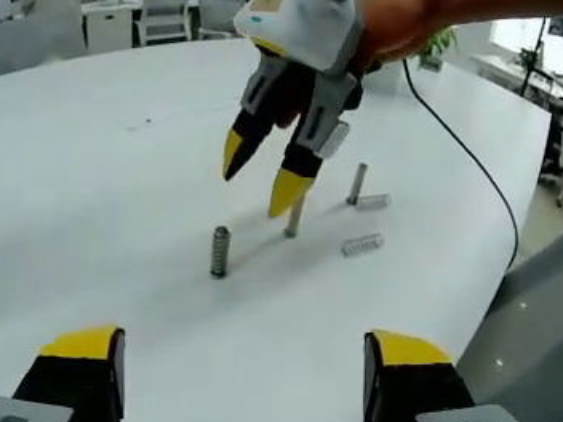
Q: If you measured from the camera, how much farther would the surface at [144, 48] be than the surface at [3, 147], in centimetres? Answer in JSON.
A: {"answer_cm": 57.1}
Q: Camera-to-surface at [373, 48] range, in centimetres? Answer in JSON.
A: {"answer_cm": 23.2}
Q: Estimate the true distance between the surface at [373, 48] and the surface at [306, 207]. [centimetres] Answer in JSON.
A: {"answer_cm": 23.2}
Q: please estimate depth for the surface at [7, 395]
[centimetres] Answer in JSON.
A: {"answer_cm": 17.1}
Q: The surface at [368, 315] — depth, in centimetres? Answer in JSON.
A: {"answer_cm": 30.8}
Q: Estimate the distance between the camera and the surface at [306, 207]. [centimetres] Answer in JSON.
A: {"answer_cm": 42.8}
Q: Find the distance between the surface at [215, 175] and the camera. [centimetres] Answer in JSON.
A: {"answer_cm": 45.3}
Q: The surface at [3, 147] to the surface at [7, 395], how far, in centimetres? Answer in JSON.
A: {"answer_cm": 44.3}
